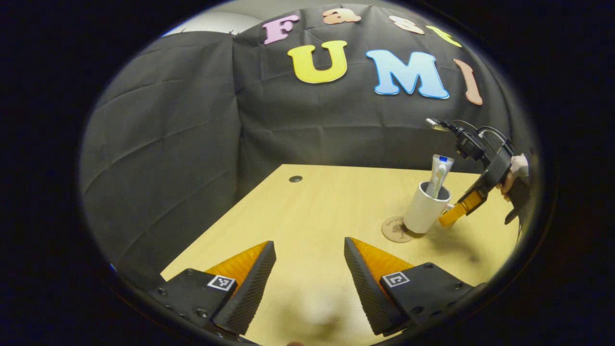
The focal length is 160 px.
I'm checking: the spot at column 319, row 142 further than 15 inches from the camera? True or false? true
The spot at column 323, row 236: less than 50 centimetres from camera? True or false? true
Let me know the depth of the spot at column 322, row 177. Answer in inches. Roughly 24.5 inches.
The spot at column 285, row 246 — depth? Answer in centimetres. Maybe 32.5 centimetres.
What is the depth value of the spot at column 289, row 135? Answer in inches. That's 33.0 inches.
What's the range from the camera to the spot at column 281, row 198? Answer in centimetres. It's 51.6 centimetres away.
